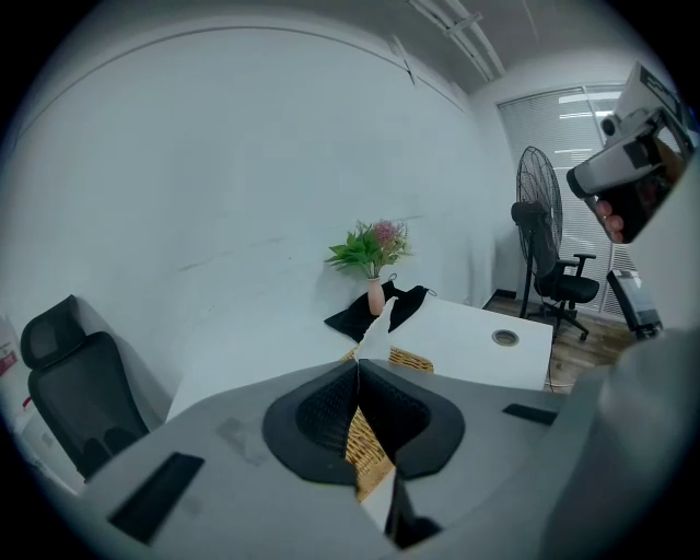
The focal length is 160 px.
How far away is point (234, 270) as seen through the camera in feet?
1.36

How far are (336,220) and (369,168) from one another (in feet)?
0.89

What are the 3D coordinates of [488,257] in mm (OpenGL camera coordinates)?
(1409, 228, -1443)

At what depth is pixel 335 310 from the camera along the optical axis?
60.1 centimetres

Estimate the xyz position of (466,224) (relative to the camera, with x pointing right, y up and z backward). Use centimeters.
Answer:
(85.2, 41.3, -107.5)

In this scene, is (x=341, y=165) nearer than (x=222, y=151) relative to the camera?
No

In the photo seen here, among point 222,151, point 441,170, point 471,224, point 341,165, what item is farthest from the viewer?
point 471,224

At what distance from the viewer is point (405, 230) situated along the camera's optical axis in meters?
0.73

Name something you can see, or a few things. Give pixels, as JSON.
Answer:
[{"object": "tissue", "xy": [374, 328]}]

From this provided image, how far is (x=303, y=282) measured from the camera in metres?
0.53

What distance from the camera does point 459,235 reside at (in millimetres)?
1027

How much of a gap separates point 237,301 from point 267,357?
19.0cm

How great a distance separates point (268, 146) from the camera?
0.40 m

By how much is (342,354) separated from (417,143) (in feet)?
3.47

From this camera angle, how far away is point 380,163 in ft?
2.03

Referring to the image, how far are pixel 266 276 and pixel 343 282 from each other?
0.883 ft

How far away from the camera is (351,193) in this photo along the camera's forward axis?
0.57 meters

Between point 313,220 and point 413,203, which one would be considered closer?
point 313,220
